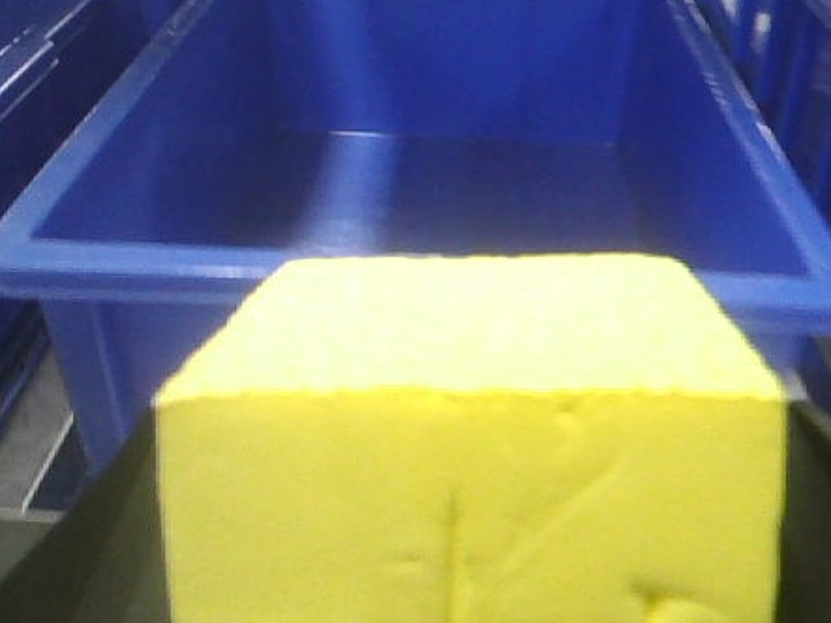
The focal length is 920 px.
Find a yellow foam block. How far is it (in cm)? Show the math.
Pixel: (473, 490)
Edge pixels: (158, 474), (785, 474)
Apparent span = 785 - 158 = 627 px
Real span ≈ 5.3 cm
Depth = focal length × real span / apparent span = 920 × 5.3 / 627 = 7.8 cm
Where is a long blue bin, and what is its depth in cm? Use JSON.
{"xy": [439, 152], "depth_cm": 82.4}
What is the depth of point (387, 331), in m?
0.084
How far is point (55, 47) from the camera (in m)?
0.565
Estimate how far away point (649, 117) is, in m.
0.740
